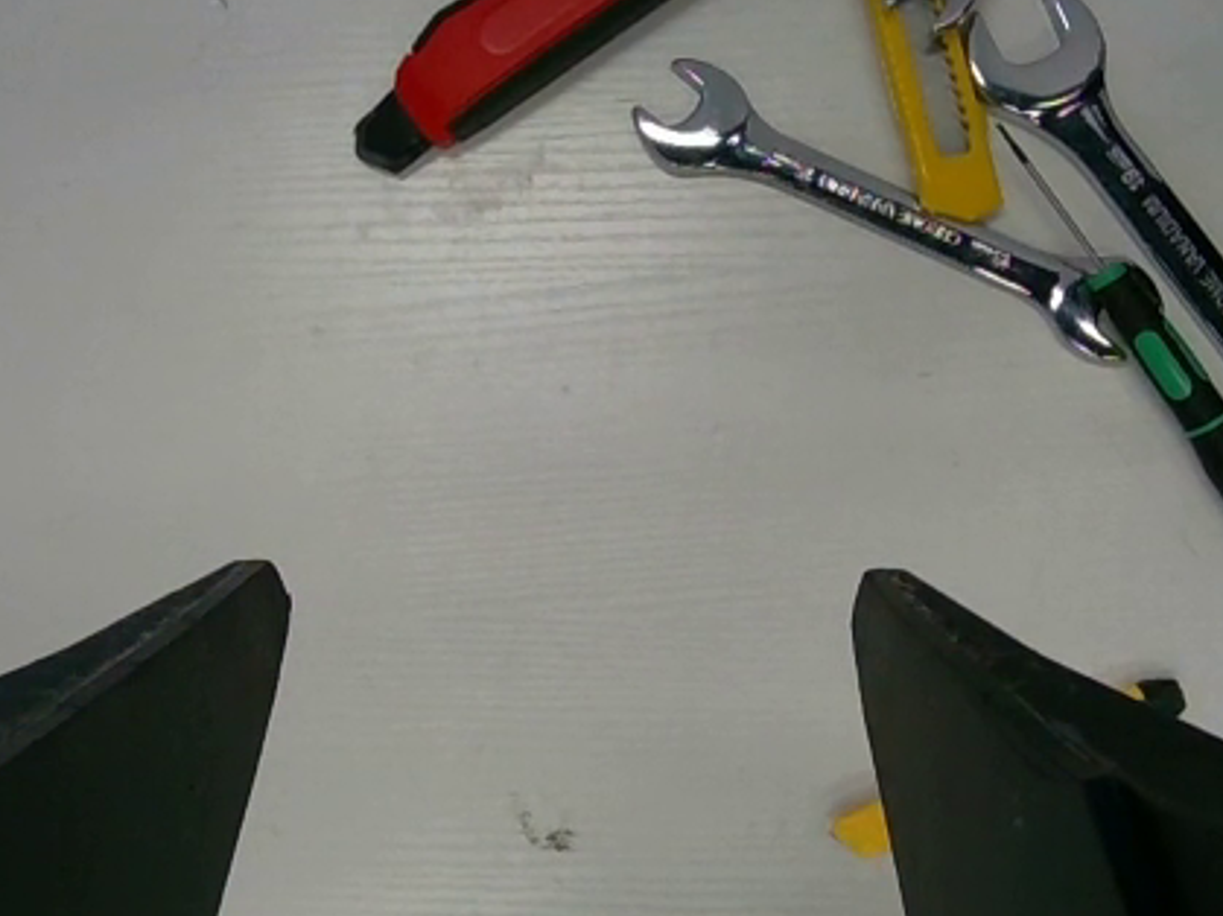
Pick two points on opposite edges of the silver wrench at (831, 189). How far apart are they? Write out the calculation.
Real span: about 12.8 cm
Edge pixels: (686, 116), (1099, 323)
Span in pixels = sqrt((1099 - 686)^2 + (323 - 116)^2) = 462 px
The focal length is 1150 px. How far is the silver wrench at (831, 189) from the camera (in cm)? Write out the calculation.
Depth = focal length * real span / span in pixels = 1150 * 12.8 / 462 = 31.9 cm
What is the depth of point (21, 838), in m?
0.085
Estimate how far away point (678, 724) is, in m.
0.325
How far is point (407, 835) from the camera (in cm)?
33.1
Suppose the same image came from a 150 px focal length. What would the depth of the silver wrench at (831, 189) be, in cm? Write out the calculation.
Depth = focal length * real span / span in pixels = 150 * 12.8 / 462 = 4.2 cm
